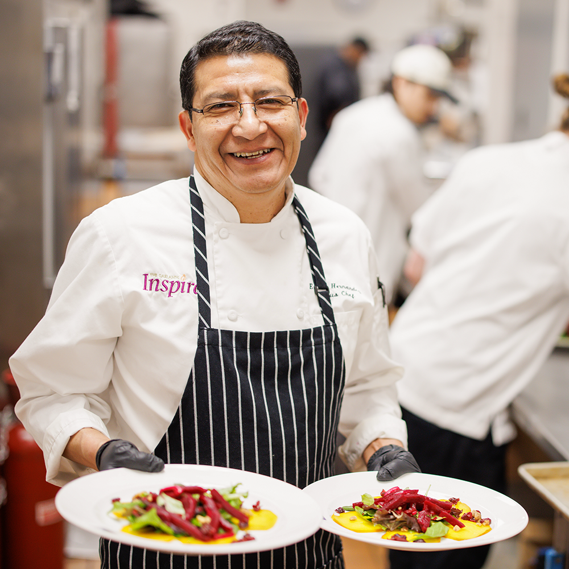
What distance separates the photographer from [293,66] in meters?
1.42

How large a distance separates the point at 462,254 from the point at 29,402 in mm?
1565

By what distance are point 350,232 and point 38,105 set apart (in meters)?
1.67

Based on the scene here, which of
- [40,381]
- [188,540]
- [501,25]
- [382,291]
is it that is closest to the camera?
[188,540]

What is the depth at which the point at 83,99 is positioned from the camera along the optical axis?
134 inches

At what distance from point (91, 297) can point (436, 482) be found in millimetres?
724

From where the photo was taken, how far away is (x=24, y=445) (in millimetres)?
2451

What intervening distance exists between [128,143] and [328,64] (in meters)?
2.16

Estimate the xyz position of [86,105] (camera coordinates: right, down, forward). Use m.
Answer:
(-1.22, -1.10, 4.48)

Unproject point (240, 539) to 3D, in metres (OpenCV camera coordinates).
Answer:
(-0.06, 0.37, 1.06)

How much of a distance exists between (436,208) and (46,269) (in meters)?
1.51

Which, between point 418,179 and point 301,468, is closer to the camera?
point 301,468

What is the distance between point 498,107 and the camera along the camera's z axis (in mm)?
5109

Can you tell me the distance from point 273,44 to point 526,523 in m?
0.96

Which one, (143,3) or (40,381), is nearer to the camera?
(40,381)

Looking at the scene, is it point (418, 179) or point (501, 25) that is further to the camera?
point (501, 25)

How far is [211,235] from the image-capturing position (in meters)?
1.42

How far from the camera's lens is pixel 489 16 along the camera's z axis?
5.21m

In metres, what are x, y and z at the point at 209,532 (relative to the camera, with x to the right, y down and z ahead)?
(-0.11, 0.36, 1.06)

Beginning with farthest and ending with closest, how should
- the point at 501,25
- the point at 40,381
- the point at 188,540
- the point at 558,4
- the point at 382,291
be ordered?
the point at 501,25
the point at 558,4
the point at 382,291
the point at 40,381
the point at 188,540

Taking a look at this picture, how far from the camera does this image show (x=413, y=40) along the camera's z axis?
6.71 metres

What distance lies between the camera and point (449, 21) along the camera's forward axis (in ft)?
27.3

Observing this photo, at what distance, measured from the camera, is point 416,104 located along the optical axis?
13.4ft
